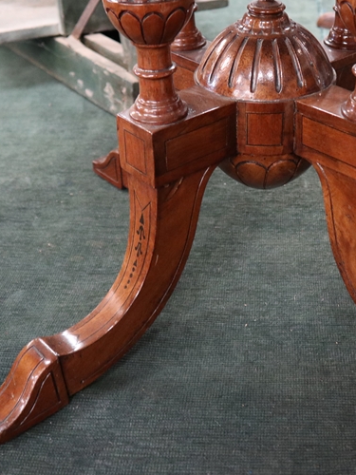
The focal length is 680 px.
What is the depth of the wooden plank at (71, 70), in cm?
167.0
